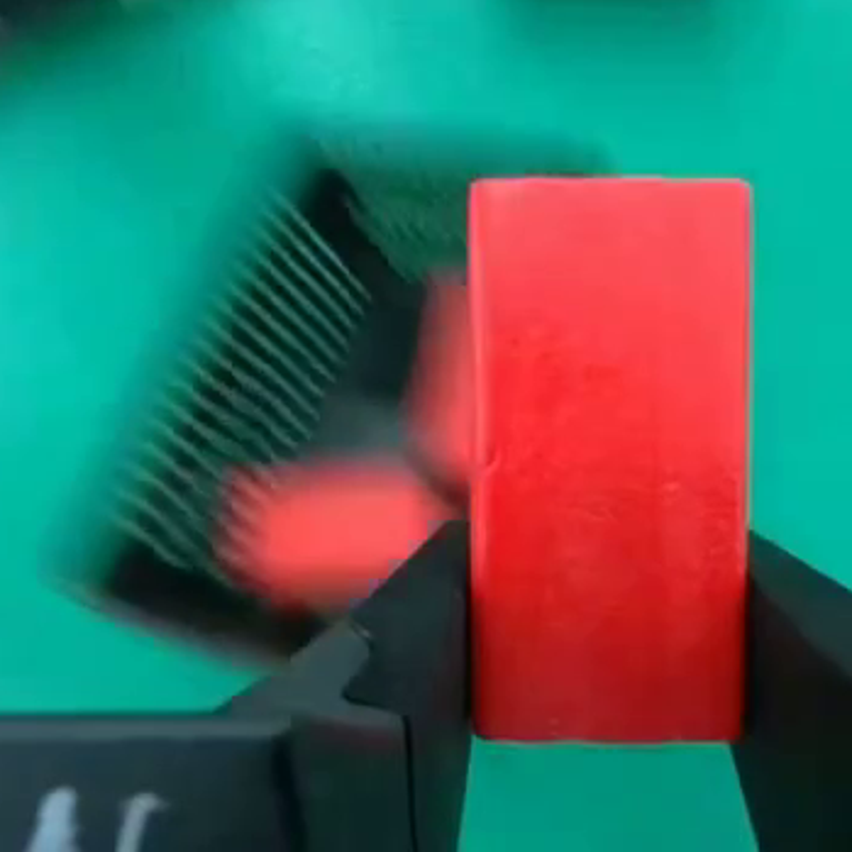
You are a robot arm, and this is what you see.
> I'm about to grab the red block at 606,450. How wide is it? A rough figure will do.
About 0.03 m, judging by the image.
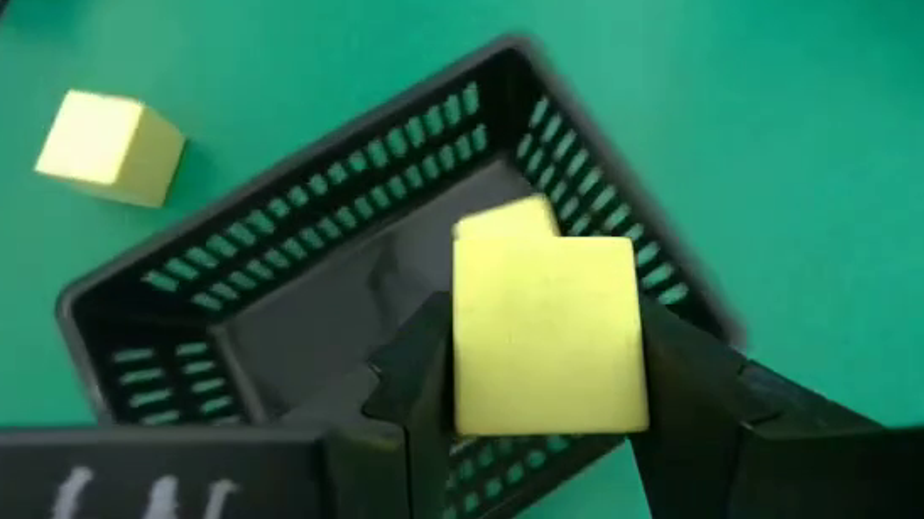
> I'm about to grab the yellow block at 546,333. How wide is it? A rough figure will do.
About 0.03 m, judging by the image.
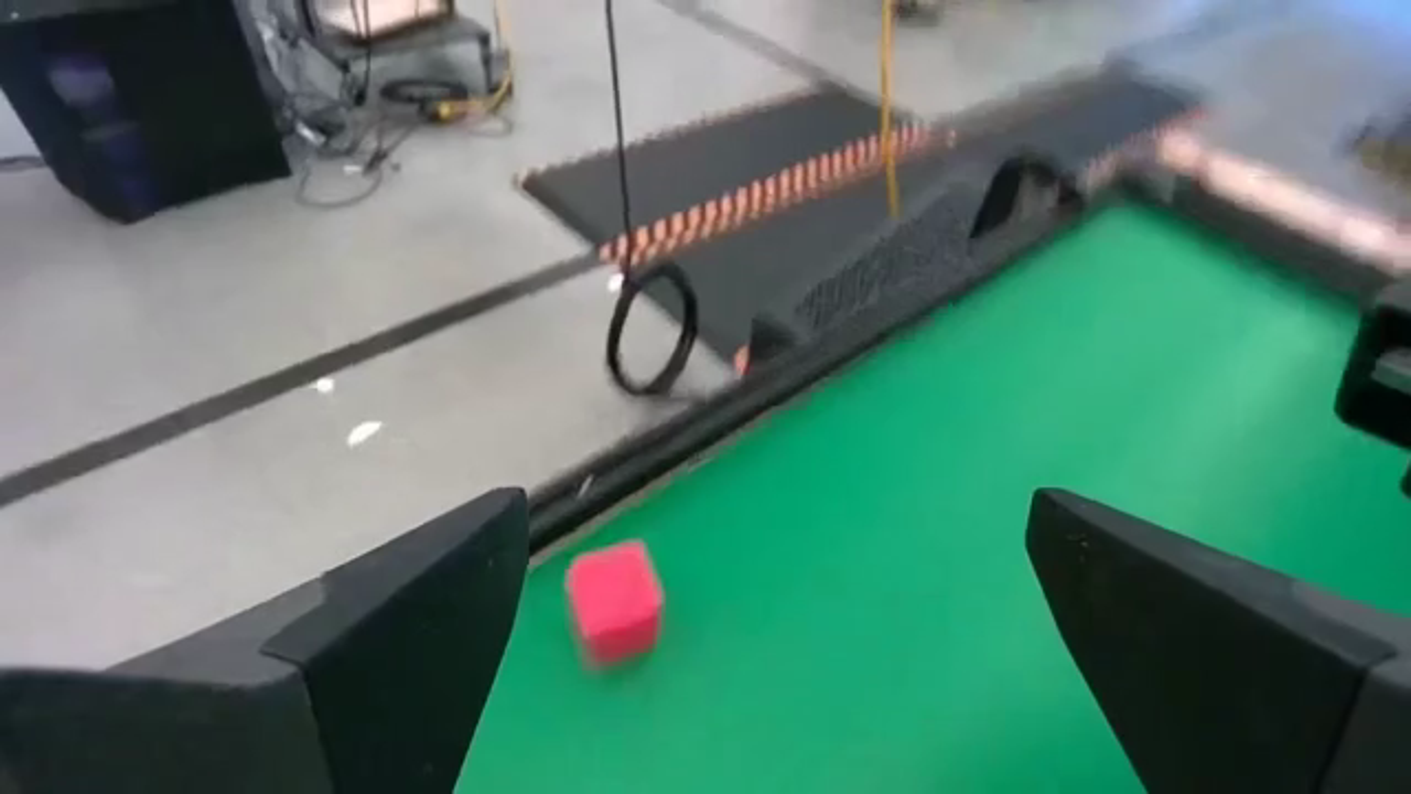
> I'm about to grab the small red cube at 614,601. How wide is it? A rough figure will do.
About 0.04 m, judging by the image.
